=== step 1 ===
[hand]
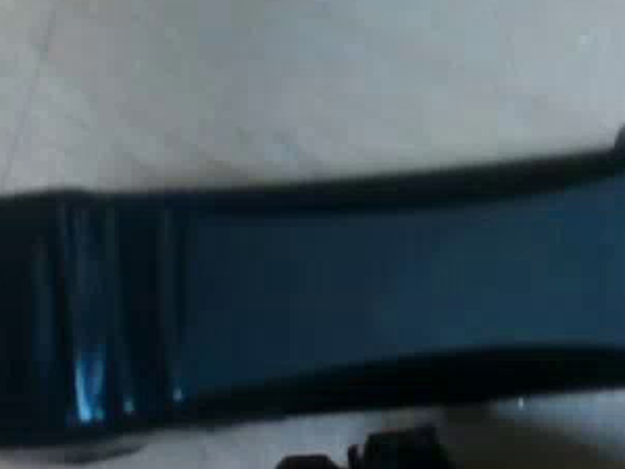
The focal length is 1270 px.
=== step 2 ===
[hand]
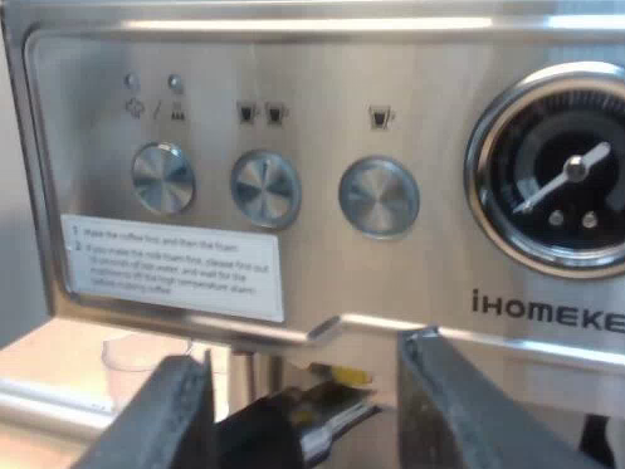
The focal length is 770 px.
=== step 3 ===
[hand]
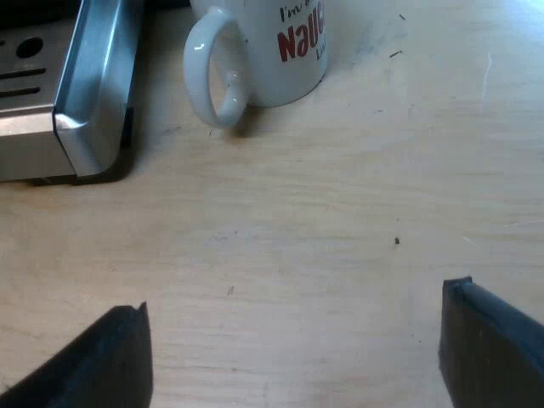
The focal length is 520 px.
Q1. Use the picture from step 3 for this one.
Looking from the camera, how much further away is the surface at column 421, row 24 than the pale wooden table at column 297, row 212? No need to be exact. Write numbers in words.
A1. six centimetres

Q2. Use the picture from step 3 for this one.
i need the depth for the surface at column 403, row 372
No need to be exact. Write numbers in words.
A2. twenty-six centimetres

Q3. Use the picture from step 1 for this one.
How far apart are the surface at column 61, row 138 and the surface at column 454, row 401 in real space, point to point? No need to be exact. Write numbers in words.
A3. seven centimetres

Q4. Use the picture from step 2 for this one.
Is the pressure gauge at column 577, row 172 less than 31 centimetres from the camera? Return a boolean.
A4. true

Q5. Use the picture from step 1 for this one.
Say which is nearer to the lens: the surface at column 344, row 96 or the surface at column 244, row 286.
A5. the surface at column 244, row 286

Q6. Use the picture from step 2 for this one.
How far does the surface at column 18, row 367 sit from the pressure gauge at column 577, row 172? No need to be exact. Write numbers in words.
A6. sixty centimetres

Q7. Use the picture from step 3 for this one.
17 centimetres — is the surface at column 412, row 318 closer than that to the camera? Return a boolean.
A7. false

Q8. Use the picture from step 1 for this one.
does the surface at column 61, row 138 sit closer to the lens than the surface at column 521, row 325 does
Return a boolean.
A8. false

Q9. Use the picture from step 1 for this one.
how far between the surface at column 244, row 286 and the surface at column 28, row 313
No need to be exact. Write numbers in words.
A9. two centimetres

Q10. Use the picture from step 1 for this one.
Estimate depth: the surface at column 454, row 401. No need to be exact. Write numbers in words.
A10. eleven centimetres

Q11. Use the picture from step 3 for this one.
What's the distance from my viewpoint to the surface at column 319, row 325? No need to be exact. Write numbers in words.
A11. twenty-eight centimetres

